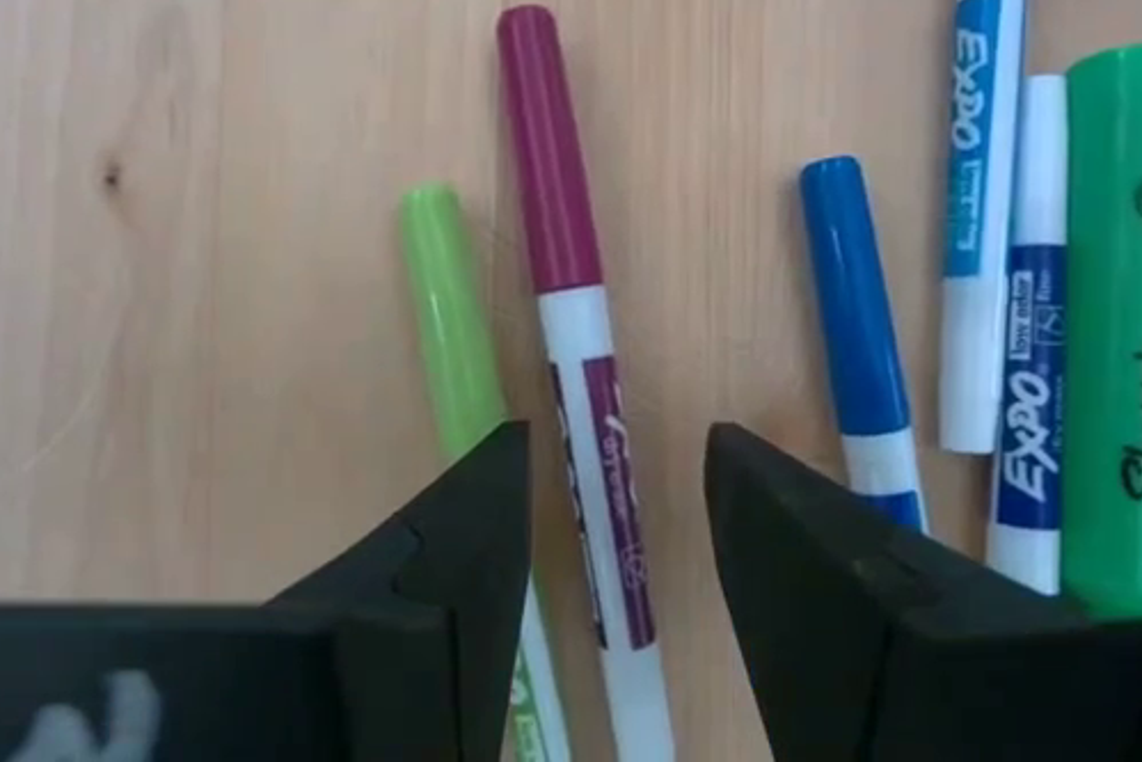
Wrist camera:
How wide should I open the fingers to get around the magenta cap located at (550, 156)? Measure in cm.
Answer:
1.0 cm
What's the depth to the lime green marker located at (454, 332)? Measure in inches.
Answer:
4.6 in
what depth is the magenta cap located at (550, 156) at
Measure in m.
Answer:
0.119 m
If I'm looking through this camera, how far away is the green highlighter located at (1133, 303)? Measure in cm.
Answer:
12.1 cm
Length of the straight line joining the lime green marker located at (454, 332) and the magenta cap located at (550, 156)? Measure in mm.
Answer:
32 mm
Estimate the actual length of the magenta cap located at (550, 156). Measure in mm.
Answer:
46 mm
